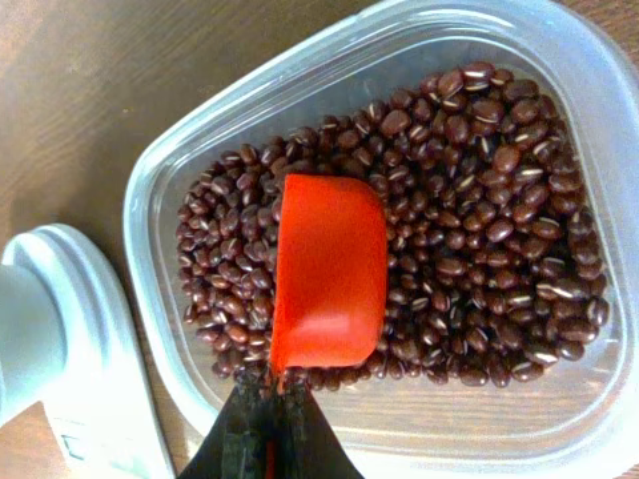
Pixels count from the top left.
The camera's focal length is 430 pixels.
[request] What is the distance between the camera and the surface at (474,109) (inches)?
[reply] 4.6 inches
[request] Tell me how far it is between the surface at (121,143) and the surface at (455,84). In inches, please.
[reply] 9.3 inches
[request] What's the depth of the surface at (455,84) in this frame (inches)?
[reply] 4.6 inches
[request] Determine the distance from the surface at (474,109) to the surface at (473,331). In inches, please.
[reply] 2.6 inches
